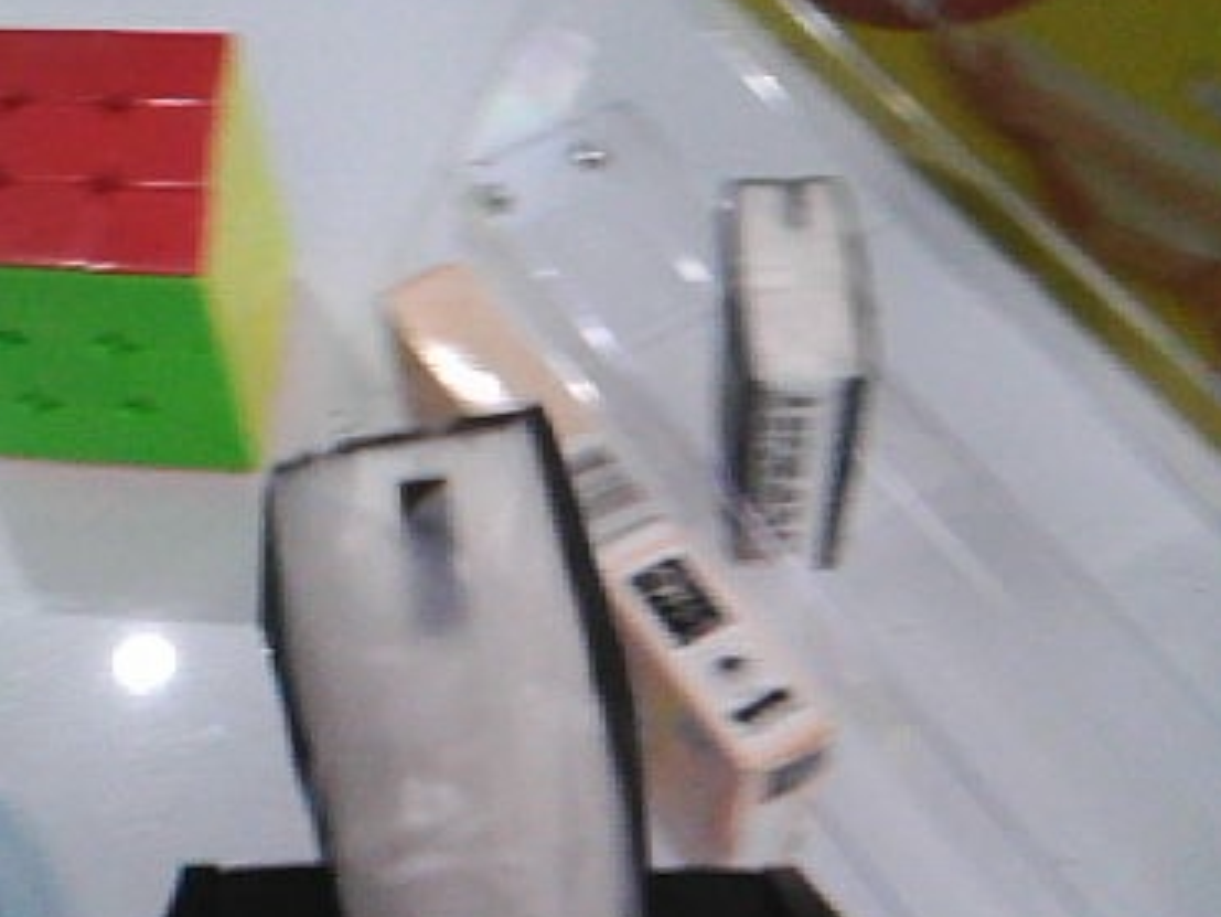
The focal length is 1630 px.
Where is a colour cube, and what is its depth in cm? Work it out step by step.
Location: (81, 243)
Edge pixels: (72, 457), (87, 30)
Size in pixels = √((87 - 72)² + (457 - 30)²) = 427 px
Actual size ≈ 11.9 cm
Depth = focal length × actual size / size in pixels = 1630 × 11.9 / 427 = 45.4 cm
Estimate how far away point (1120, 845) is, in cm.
42.2
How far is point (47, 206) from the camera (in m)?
0.419
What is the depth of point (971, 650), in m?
0.452
